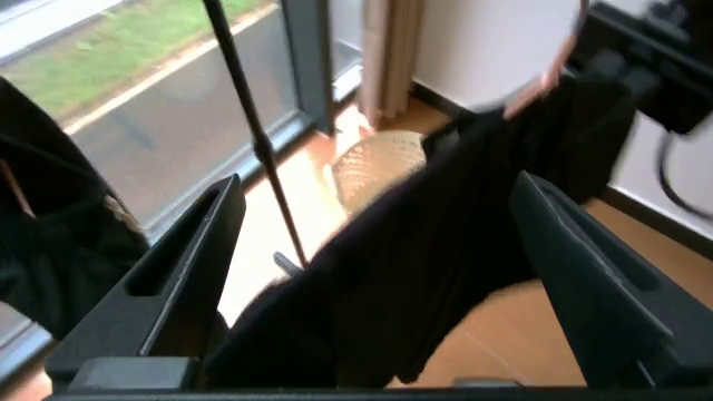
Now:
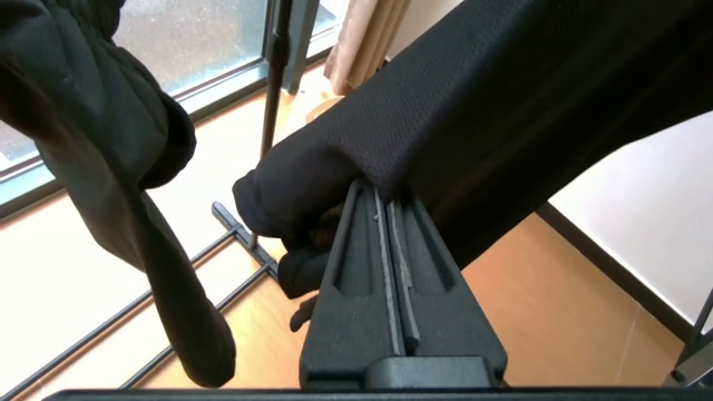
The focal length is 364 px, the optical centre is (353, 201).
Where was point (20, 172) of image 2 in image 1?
hidden
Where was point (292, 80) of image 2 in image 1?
[327, 124]
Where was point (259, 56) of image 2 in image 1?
[295, 110]
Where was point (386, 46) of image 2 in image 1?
[408, 71]
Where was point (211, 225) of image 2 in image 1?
[275, 272]
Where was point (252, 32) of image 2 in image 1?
[285, 93]
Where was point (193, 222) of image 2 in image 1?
[260, 271]
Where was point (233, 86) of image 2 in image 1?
[278, 143]
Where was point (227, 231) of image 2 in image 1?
[289, 275]
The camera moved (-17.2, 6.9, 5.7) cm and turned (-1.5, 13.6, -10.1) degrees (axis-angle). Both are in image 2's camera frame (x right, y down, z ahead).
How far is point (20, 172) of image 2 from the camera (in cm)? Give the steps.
Same point in image 1: hidden, so can't triangulate
Depth by eye: about 104.0 cm
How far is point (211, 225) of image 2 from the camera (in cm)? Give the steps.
Same point in image 1: (275, 272)
Lens distortion: small
Corrected for the turn = (275, 272) rotated by (1.5, -13.6, 10.1) degrees = (167, 244)
Disparity in x = 167 - 211 = -44 px
Pixels from centre = 167 - 353 = -186 px
Depth = (focal length * move right - pixels from centre * move ahead) / disparity = (364 * (-17.2) - (-186) * 5.7) / (-44) = (-6260.8 - (-1060.2)) / (-44) = -5200.6 / (-44) = 118.2 cm
